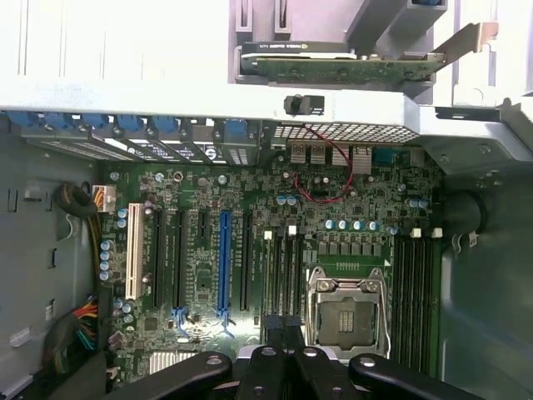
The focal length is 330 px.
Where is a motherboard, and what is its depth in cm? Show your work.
Pixel: (213, 250)
Edges: (101, 273), (438, 259)
Size in pixels = sqrt((438 - 101)**2 + (273 - 259)**2) = 337 px
Physical size ~ 31.8 cm
Distance from the camera = focal length * physical size / size in pixels = 330 * 31.8 / 337 = 31.1 cm
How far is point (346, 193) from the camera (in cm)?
31.4
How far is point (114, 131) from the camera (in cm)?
19.8
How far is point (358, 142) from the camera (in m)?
0.278
